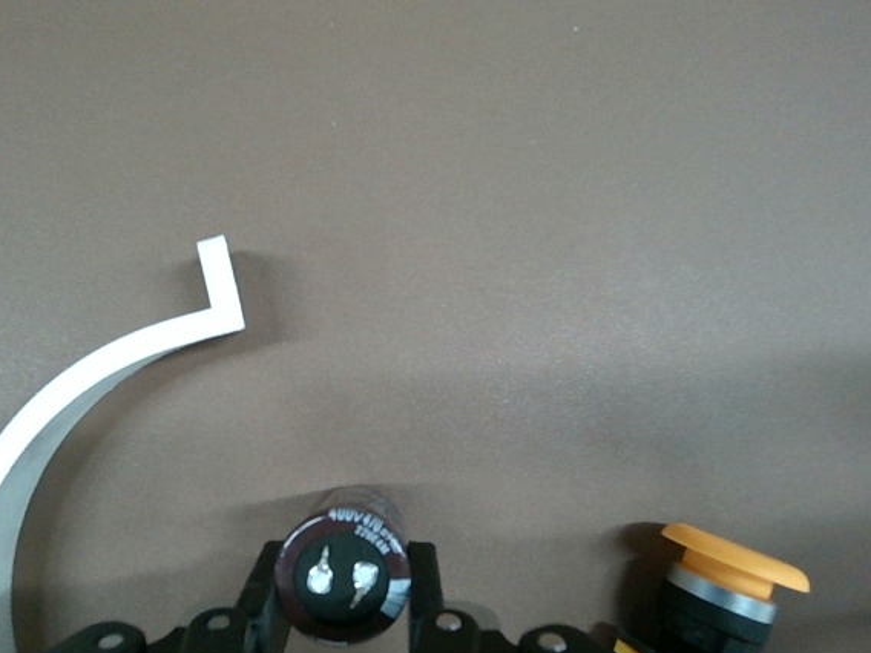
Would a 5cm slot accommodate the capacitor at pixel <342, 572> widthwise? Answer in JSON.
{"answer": true}

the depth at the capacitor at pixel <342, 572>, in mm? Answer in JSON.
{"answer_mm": 126}

